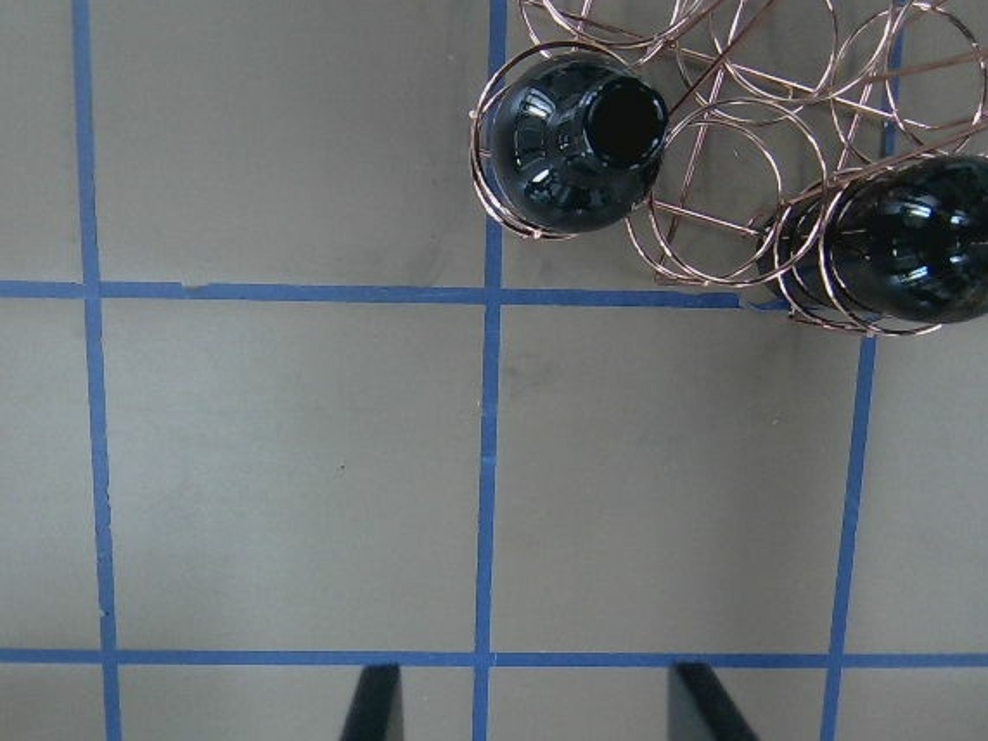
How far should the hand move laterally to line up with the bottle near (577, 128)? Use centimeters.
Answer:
right: 1.9 cm
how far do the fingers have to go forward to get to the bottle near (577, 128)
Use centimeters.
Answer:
9.7 cm
